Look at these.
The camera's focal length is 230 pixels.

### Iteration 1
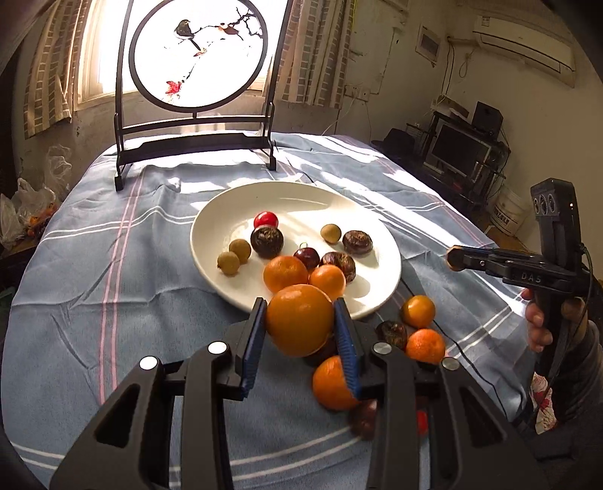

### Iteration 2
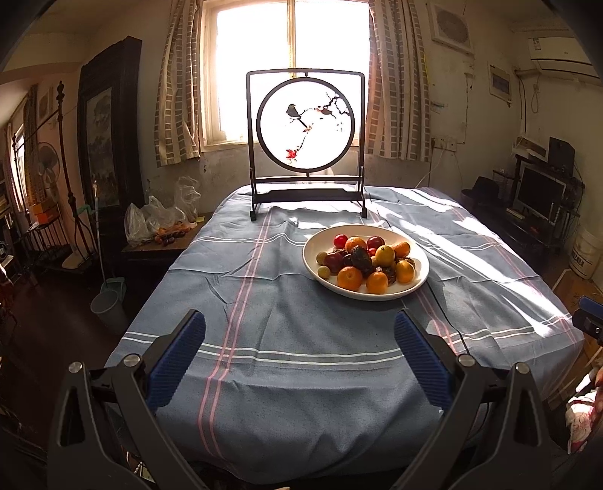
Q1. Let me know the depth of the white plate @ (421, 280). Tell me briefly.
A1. Approximately 37.2 centimetres.

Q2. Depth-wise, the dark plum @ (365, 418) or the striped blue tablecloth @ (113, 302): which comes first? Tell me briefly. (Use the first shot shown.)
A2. Going with the dark plum.

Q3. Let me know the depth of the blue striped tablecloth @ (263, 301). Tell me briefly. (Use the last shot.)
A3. Somewhere near 38.7 centimetres.

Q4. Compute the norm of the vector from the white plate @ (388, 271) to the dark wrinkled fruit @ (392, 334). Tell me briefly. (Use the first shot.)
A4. About 8.5 centimetres, straight-line.

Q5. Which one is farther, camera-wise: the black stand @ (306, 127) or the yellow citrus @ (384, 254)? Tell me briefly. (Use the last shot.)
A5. The black stand lies farther out.

